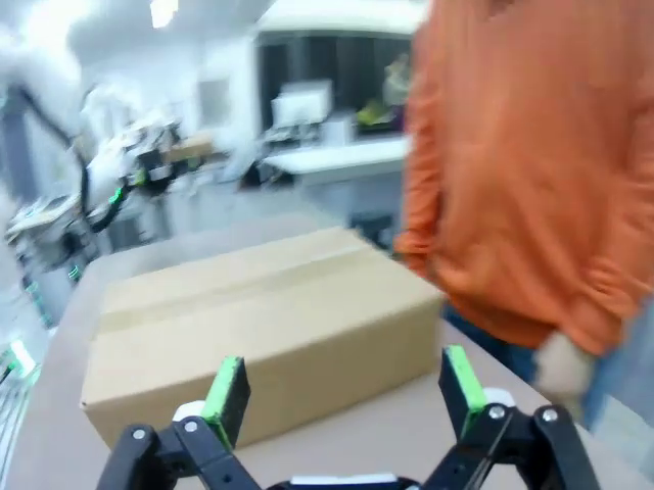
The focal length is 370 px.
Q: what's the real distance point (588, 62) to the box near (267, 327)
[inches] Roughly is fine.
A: 17 inches
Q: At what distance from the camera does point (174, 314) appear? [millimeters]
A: 347 millimeters
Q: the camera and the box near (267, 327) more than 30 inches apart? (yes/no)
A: no
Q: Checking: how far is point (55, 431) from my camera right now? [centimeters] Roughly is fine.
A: 31 centimeters
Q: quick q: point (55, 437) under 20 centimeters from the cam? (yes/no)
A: no
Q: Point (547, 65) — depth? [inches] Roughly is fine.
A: 13 inches
